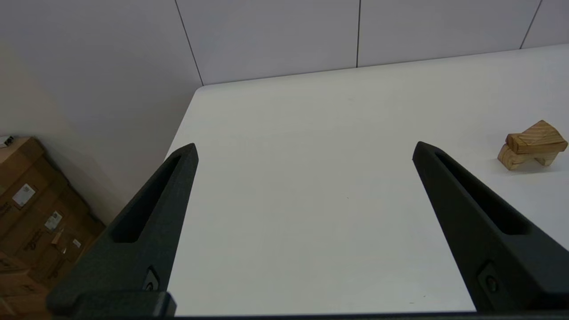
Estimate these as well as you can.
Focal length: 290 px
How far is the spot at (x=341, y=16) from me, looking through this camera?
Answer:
25.3 in, roughly.
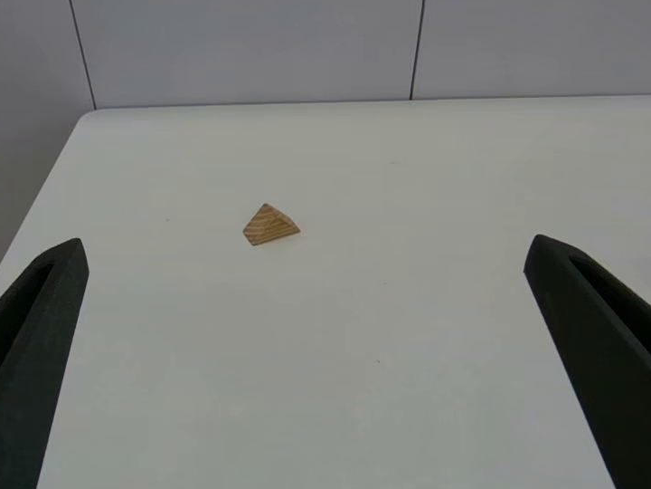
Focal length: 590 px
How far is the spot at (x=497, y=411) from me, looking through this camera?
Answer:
15.3 in, roughly.
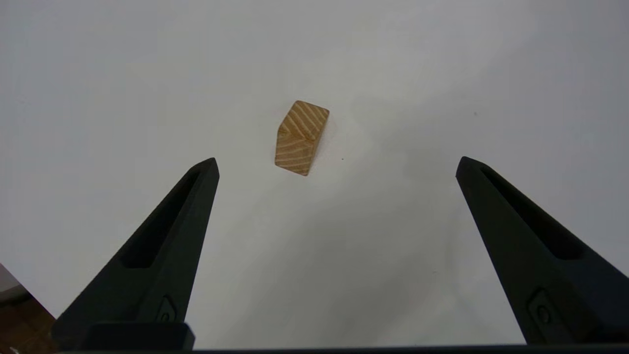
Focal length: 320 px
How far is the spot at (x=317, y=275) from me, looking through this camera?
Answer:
8.9 in, roughly.
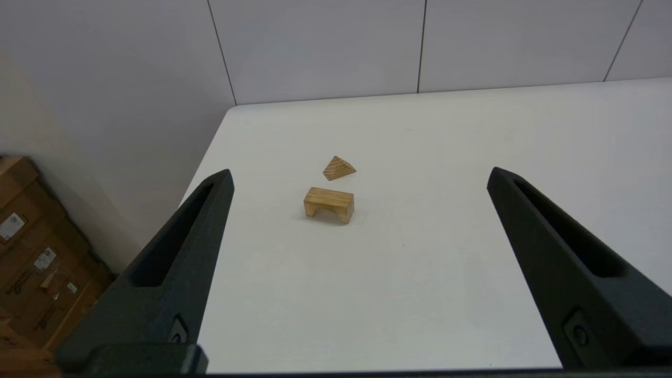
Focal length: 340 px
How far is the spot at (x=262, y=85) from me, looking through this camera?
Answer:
28.1 in, roughly.
